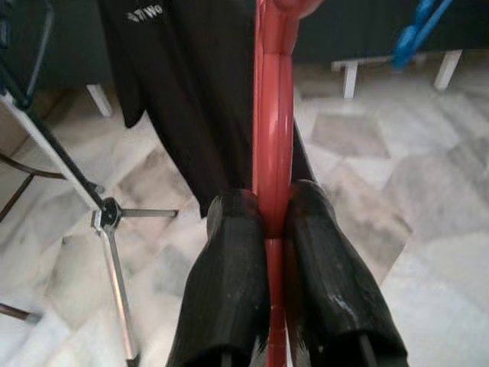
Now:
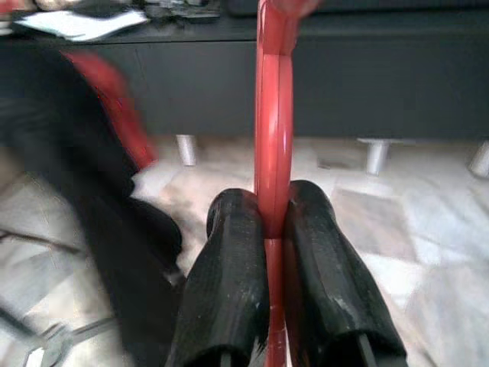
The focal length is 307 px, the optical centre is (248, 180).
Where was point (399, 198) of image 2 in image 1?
[373, 114]
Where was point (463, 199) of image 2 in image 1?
[427, 109]
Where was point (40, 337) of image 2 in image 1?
[97, 201]
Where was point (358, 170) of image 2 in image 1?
[335, 97]
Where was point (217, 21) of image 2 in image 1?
out of view
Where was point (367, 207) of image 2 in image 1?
[346, 124]
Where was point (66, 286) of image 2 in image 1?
hidden
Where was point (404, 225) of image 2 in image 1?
[378, 133]
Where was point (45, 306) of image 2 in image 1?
[80, 228]
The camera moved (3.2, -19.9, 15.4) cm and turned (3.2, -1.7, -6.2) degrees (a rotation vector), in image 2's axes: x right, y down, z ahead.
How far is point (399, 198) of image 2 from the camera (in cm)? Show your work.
Match in image 1: (373, 114)
Lens distortion: small
Without the rotation = (373, 114) rotated by (-3.2, 1.7, 6.2) degrees = (388, 145)
Shift in y = 145 - 198 = -53 px
Pixels from centre = 145 - 180 = -35 px
Depth = (focal length * move down - pixels from centre * move ahead) / shift = (307 * (-19.9) - (-35) * 15.4) / (-53) = (-6109.3 - (-539)) / (-53) = -5570.3 / (-53) = 105.1 cm
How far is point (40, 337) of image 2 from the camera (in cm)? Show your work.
Match in image 1: (97, 201)
Lens distortion: small
Without the rotation = (97, 201) rotated by (-3.2, 1.7, 6.2) degrees = (105, 202)
Shift in y = 202 - 337 = -135 px
Pixels from centre = 202 - 180 = 22 px
Depth = (focal length * move down - pixels from centre * move ahead) / shift = (307 * (-19.9) - 22 * 15.4) / (-135) = (-6109.3 - 338.8) / (-135) = -6448.1 / (-135) = 47.8 cm
